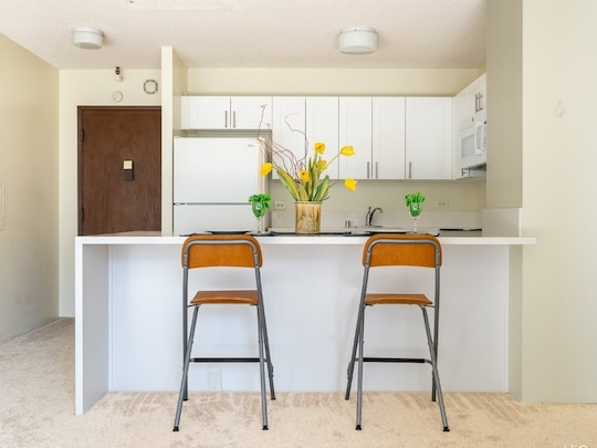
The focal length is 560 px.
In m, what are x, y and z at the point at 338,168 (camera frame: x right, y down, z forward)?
(0.38, -0.52, 5.25)

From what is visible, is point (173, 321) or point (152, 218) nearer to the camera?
point (173, 321)

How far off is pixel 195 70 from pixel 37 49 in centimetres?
140

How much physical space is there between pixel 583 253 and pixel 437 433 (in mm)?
1274

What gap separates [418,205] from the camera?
294 cm

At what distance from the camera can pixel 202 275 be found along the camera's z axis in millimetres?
3117

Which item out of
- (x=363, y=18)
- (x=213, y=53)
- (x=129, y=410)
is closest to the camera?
(x=129, y=410)

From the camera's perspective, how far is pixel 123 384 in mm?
3123

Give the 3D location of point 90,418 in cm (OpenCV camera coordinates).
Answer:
(-101, 95, 271)

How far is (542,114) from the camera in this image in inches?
117

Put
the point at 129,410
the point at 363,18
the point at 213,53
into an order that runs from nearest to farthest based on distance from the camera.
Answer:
1. the point at 129,410
2. the point at 363,18
3. the point at 213,53

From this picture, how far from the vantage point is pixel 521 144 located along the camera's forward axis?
2998 mm

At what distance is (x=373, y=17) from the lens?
4028 mm

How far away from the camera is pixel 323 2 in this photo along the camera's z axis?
375 centimetres

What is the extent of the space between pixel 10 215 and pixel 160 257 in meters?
2.21

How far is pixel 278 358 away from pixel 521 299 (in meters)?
1.36

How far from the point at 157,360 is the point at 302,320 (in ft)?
2.77

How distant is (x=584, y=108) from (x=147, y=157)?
13.0 feet

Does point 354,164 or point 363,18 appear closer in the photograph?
point 363,18

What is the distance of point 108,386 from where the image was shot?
3113mm

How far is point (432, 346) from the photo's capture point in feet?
8.84

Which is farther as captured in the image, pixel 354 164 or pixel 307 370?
pixel 354 164

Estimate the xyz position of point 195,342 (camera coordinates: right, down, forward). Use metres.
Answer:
(-0.58, 0.66, 3.12)
